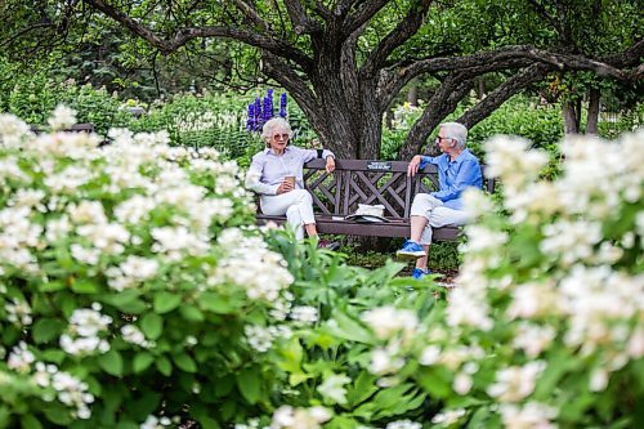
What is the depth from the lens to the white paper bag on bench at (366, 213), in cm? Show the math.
Edge pixels: (344, 217), (388, 220)
True size across the line of sight ≈ 34.1 cm
Size in pixels = √((388 − 344)² + (220 − 217)²) = 44 px
Focal length ≈ 920 px
Distance from the camera = focal length × true size ÷ size in pixels = 920 × 34.1 ÷ 44 = 713.0 cm
